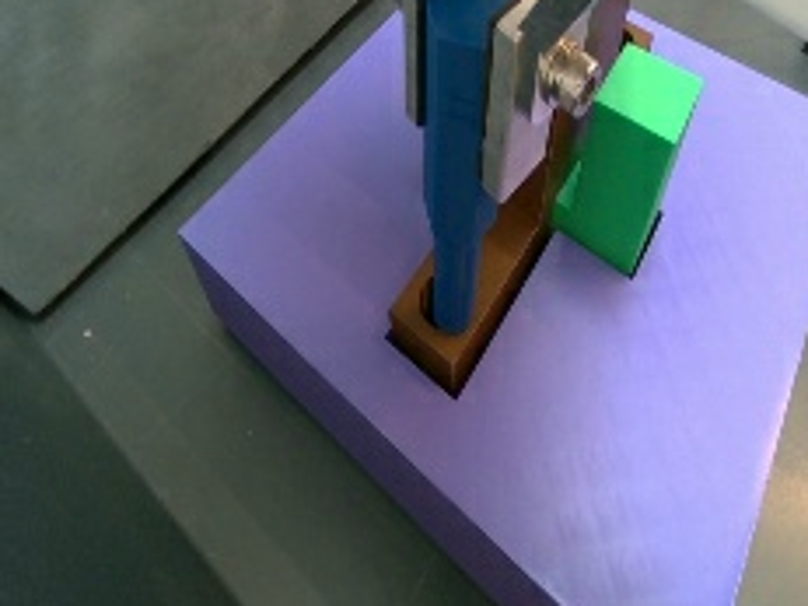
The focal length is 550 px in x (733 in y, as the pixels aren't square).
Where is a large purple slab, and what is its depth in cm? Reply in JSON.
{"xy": [603, 474], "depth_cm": 18.4}
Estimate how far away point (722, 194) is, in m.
0.24
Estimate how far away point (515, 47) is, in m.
0.11
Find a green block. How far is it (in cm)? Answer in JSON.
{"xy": [610, 201], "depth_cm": 20.9}
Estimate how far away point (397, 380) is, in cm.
20.2
